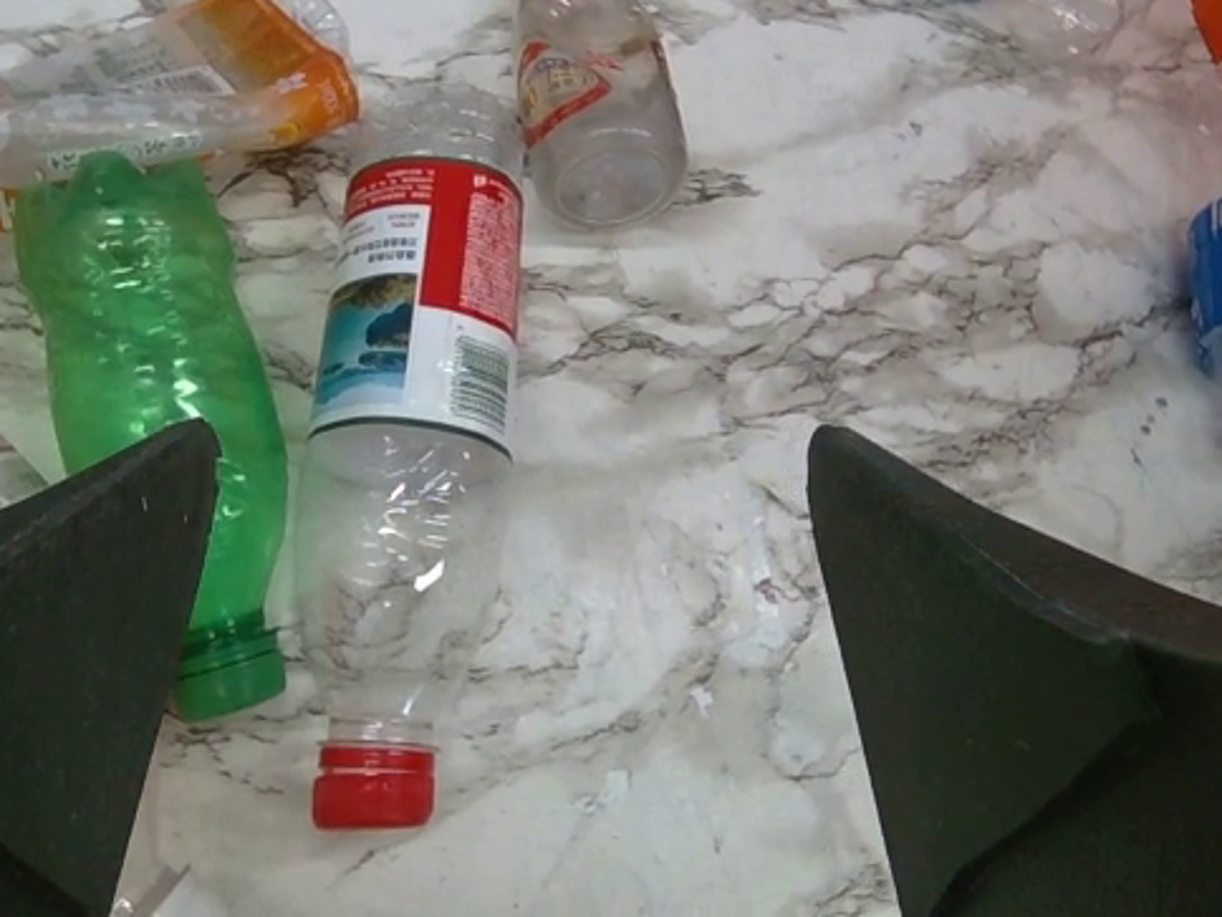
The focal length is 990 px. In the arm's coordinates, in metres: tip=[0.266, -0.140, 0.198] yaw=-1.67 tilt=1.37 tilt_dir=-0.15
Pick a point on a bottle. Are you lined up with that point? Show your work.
Bottle: pixel (607, 145)
Going straight down, the gripper lands at: (378, 635)
Gap right in the picture ≈ 0.062 m
Gap up in the picture ≈ 0.165 m
Picture right, in the arm's axes = (cos(yaw), sin(yaw)) = (cos(-1.67), sin(-1.67)) = (-0.099, -0.995)
Picture up, in the arm's axes = (-sin(yaw), cos(yaw)) = (0.995, -0.099)
Move = gap right · picture right + gap up · picture up = 0.062 · (-0.099, -0.995) + 0.165 · (0.995, -0.099) = (0.158, -0.078) m
Target = tip + move = (0.266, -0.140) + (0.158, -0.078) = (0.424, -0.218) m
Distance to move = √(0.158² + (-0.078)²) = 0.176 m
Lined up (within 0.02 m)? 0.176 ≥ 0.02, so no
